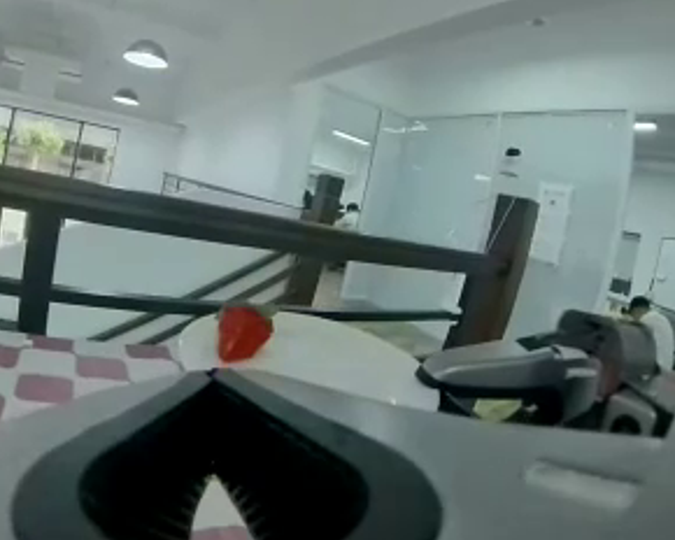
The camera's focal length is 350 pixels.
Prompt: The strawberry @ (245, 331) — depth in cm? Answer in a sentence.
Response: In camera coordinates, the strawberry @ (245, 331) has a depth of 19 cm.

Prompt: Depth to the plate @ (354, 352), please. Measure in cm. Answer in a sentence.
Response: The plate @ (354, 352) sits 25 cm from the camera.

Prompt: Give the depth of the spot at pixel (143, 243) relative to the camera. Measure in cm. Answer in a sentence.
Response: In camera coordinates, the spot at pixel (143, 243) has a depth of 193 cm.

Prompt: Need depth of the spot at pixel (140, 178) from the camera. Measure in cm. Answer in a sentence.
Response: From the viewpoint of this photo, the spot at pixel (140, 178) is 489 cm away.

